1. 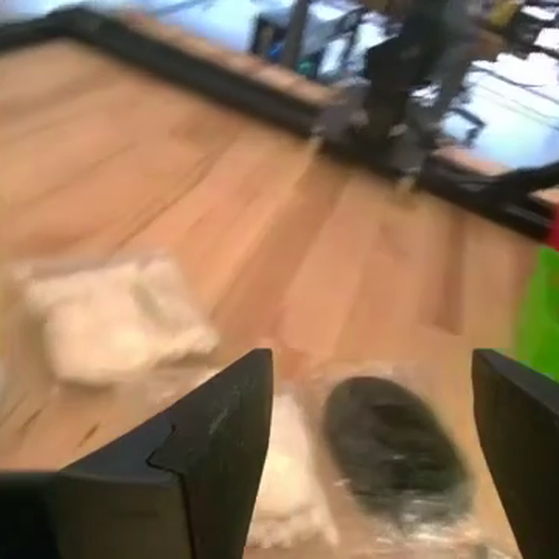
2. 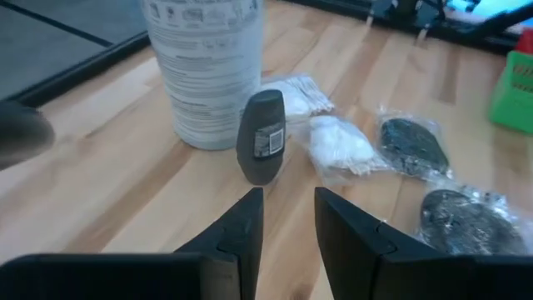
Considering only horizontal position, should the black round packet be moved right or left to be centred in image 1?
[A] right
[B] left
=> [B]
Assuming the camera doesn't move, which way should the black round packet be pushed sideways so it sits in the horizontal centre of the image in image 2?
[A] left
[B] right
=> [A]
